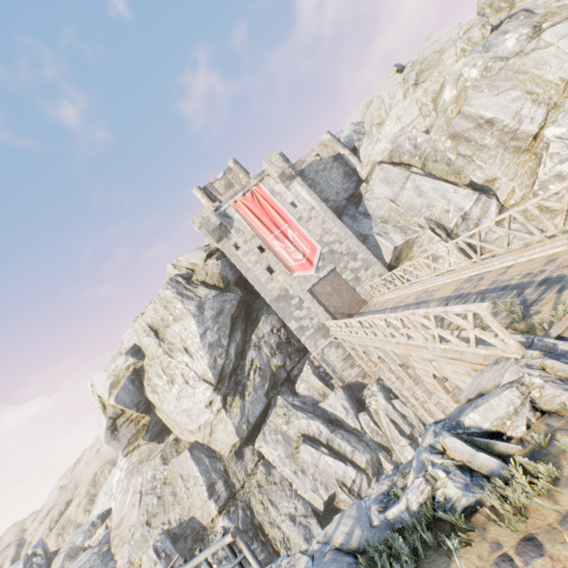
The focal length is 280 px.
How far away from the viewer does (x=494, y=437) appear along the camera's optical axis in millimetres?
3957

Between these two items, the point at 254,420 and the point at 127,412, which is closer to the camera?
the point at 254,420

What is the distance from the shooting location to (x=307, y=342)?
73.4ft

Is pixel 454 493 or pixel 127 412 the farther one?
pixel 127 412

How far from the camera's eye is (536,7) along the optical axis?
17.0 m

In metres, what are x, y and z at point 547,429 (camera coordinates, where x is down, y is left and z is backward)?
(1.77, -3.22, -3.47)

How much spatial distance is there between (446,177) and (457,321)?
21.7 meters

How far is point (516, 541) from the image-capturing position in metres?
2.77

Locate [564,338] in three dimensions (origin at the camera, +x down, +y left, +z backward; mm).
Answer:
(860, -4414, -4477)

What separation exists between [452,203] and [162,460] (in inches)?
1193

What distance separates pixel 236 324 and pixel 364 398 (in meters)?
11.5

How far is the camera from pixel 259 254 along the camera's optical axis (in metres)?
23.5

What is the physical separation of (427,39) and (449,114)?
10685 millimetres

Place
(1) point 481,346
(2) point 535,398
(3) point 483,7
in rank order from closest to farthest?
(2) point 535,398, (1) point 481,346, (3) point 483,7

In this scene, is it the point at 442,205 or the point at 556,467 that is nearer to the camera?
the point at 556,467

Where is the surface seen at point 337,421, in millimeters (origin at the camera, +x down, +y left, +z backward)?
(9867, -3864, -20438)

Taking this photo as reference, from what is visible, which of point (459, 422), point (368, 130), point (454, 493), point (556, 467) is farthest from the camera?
point (368, 130)

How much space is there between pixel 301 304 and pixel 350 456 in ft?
35.7

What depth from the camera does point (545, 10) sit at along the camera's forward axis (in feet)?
54.4

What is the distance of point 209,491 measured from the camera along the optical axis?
19531 mm

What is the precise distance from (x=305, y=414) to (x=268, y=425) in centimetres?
304

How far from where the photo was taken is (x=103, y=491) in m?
32.1

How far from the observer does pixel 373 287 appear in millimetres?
22953
